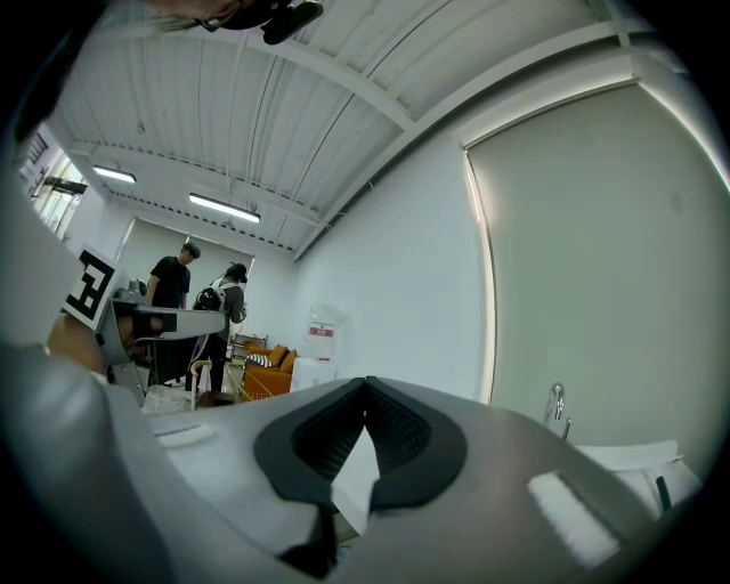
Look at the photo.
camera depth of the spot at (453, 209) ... 0.84 m.
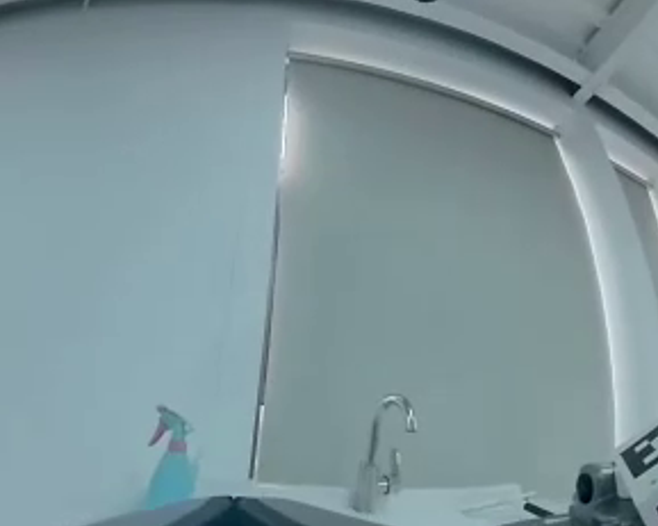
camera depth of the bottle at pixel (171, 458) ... 0.43 m.
